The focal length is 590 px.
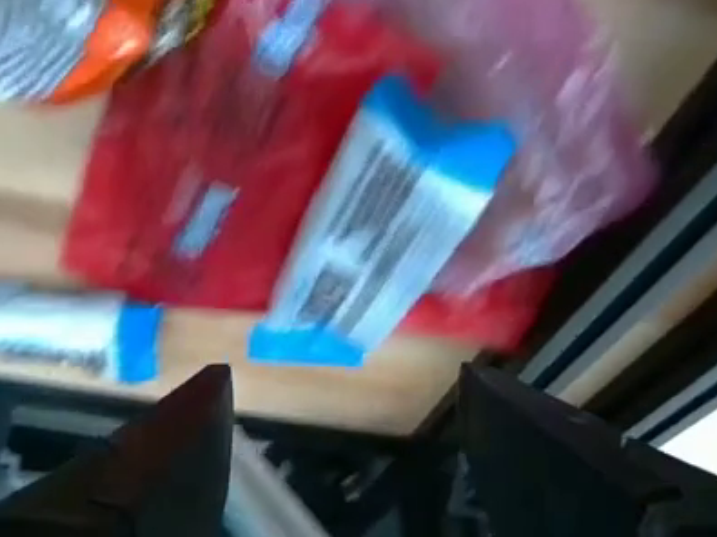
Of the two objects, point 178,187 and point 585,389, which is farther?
point 585,389

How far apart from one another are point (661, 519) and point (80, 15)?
0.372 ft

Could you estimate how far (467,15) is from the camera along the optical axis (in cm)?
12.3

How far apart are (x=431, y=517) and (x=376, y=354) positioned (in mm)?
63

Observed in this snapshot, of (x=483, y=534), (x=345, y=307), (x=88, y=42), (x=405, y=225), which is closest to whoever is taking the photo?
(x=88, y=42)

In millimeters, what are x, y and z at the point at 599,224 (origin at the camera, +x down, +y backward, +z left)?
(-11, -159, -62)

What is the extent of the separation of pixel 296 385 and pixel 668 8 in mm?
163

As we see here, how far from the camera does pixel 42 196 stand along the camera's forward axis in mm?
154

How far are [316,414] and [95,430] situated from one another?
87mm

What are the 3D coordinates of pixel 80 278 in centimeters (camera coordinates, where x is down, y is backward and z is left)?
(0.3, -17.5, 8.6)

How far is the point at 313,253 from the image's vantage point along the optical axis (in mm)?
138

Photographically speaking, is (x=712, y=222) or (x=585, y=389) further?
(x=585, y=389)

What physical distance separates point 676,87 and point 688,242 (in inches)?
1.54

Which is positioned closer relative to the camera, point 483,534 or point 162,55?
point 162,55

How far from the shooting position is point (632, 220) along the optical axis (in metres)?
0.16

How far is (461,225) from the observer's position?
0.13 m

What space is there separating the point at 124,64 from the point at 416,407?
0.17 metres

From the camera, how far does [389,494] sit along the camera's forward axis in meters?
0.23

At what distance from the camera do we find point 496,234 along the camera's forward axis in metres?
0.15

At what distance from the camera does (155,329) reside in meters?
0.18

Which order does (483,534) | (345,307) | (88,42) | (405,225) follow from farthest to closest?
(483,534) > (345,307) > (405,225) > (88,42)

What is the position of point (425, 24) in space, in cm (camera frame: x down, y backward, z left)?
(-4.9, -12.3, -1.3)

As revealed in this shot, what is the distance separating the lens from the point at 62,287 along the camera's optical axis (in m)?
0.18
